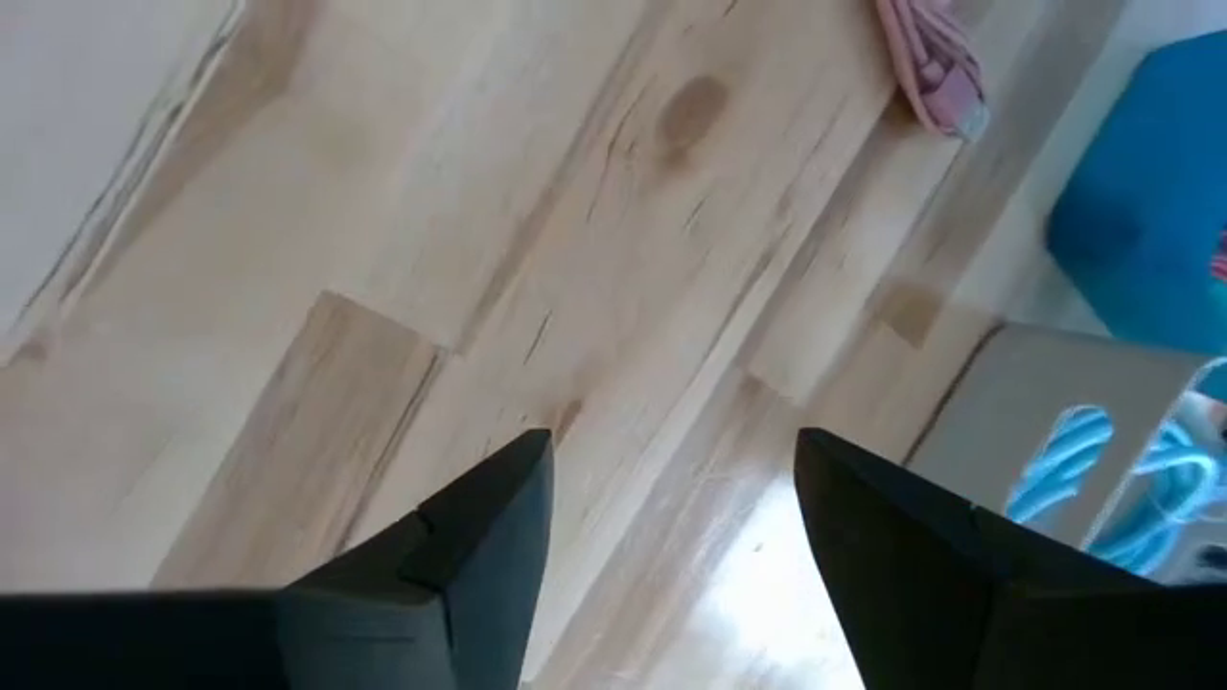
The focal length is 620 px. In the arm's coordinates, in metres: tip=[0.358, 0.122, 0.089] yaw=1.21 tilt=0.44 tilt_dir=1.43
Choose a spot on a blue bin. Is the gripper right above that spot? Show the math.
Blue bin: at (1139, 213)
Spot straight below the gripper: (532, 332)
Error right in the image ≈ 0.246 m
Error up in the image ≈ 0.034 m
Image right, in the arm's axes = (cos(yaw), sin(yaw)) = (cos(1.21), sin(1.21)) = (0.353, 0.936)
Image up, in the arm's axes = (-sin(yaw), cos(yaw)) = (-0.936, 0.353)
Move = error right * image right + error up * image up = 0.246 * (0.353, 0.936) + 0.034 * (-0.936, 0.353) = (0.055, 0.242) m
Target = tip + move = (0.358, 0.122) + (0.055, 0.242) = (0.413, 0.364) m
Distance to move = sqrt(0.055^2 + 0.242^2) = 0.248 m
Lined up (within 0.02 m)? 0.248 >= 0.02, so no
